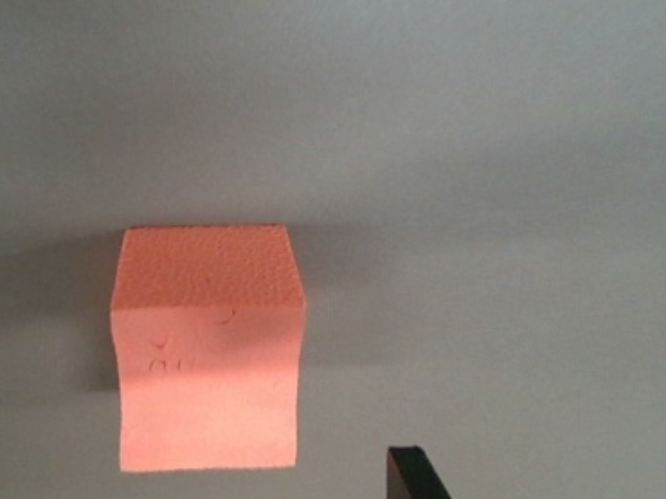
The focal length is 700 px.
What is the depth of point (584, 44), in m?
0.238
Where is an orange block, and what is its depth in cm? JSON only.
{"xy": [207, 312], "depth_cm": 20.4}
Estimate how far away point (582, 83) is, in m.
0.243
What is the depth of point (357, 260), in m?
0.266
